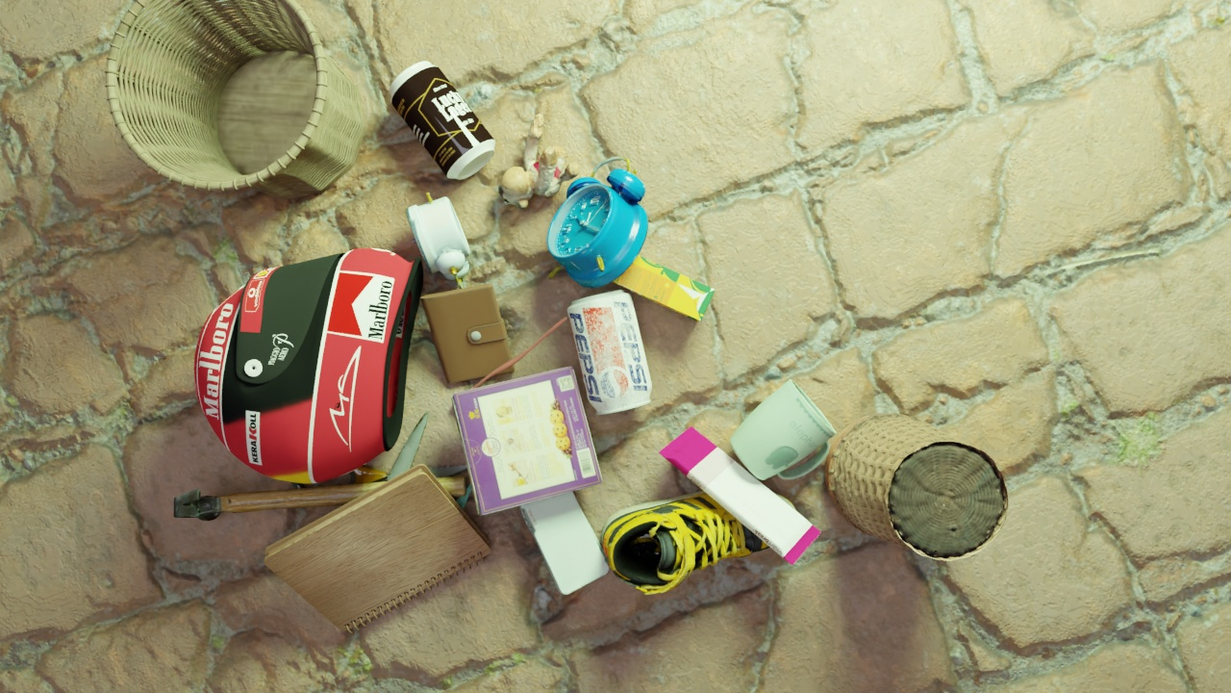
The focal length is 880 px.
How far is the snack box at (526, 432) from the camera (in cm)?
103.0
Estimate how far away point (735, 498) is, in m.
1.016
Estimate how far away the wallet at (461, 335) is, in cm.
105.2
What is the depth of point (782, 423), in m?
1.001
